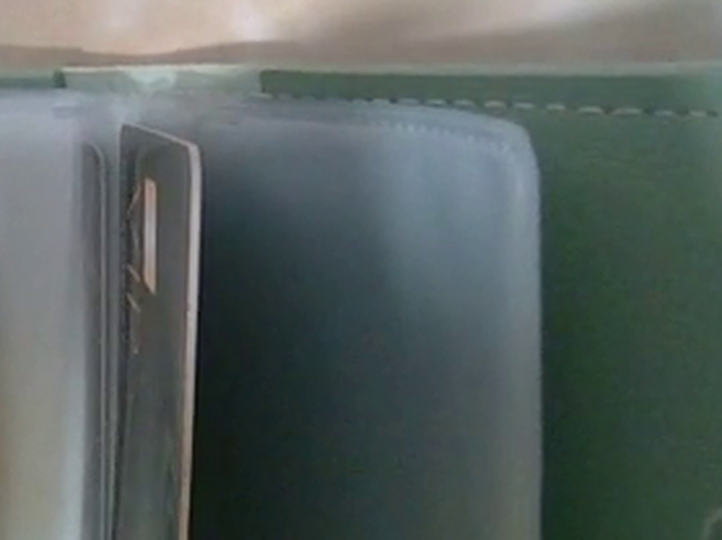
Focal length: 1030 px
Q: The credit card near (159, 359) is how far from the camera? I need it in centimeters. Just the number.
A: 10.2
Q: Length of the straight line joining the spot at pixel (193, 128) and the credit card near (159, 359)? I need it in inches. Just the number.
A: 1.1
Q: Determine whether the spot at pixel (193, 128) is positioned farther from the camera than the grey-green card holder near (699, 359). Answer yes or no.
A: Yes.
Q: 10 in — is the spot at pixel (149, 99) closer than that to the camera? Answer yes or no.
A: Yes.
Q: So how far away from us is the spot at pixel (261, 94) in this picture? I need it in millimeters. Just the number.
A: 114
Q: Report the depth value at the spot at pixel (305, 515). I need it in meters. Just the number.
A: 0.104
